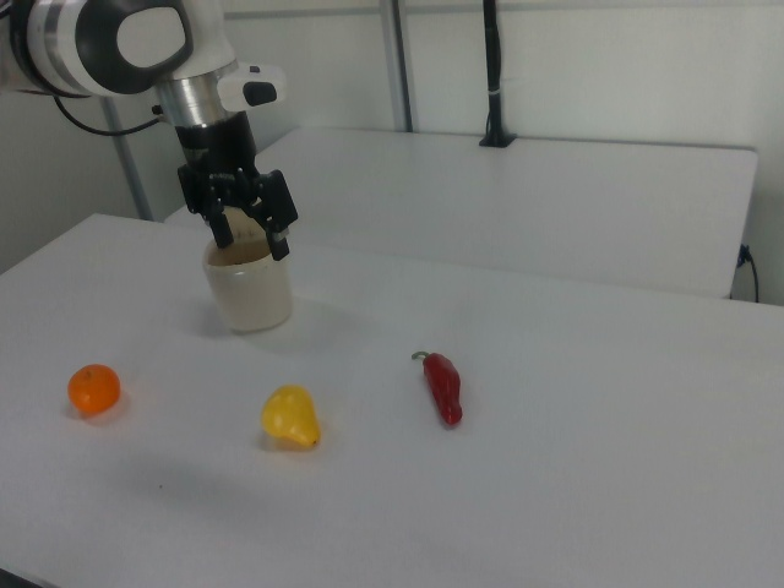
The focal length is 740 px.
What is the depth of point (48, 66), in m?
0.651
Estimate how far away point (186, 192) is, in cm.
85.9
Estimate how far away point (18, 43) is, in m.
0.659
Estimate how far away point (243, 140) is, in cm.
77.6
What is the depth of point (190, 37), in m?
0.695
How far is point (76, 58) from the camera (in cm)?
62.2
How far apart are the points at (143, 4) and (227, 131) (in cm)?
15.5
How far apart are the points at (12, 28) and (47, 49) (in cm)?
5.3
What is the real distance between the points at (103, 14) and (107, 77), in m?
0.051
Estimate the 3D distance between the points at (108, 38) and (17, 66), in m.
0.118
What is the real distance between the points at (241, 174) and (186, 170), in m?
0.093
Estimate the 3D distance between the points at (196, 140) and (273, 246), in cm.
14.1
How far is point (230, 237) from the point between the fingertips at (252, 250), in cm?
4.4
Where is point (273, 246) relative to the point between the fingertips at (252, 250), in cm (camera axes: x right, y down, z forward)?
3.1, -0.1, -4.4
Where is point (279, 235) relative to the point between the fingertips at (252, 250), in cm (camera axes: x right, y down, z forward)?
3.9, -1.3, -4.9
